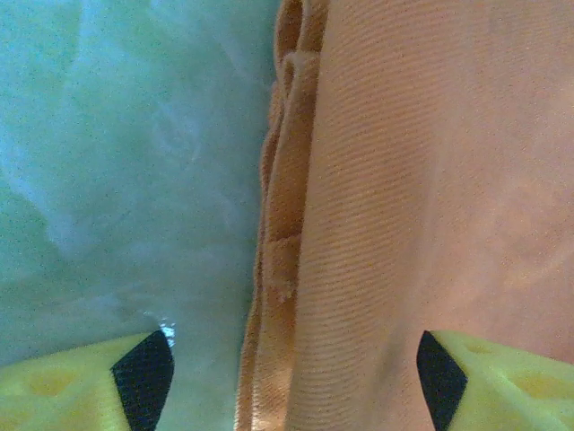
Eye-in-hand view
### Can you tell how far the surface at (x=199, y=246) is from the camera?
It's roughly 9 centimeters from the lens.

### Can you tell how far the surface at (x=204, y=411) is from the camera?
It's roughly 10 centimeters from the lens.

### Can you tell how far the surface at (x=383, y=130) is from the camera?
It's roughly 7 centimeters from the lens.

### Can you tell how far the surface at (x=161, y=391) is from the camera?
It's roughly 9 centimeters from the lens.

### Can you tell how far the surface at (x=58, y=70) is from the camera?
It's roughly 7 centimeters from the lens.

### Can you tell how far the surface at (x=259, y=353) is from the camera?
It's roughly 10 centimeters from the lens.

